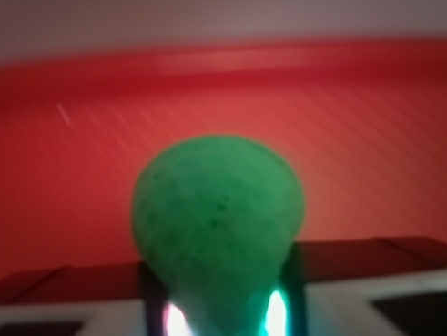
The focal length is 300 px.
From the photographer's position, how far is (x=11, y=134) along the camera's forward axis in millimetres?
133

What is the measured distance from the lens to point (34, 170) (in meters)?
0.13

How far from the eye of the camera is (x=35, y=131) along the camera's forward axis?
5.29 inches

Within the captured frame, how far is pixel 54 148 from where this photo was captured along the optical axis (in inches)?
5.31

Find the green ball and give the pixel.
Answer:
[215, 241]

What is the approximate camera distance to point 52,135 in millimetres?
135

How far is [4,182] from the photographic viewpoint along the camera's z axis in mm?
132

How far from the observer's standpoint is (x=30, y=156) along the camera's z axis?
134mm

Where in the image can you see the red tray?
(401, 137)
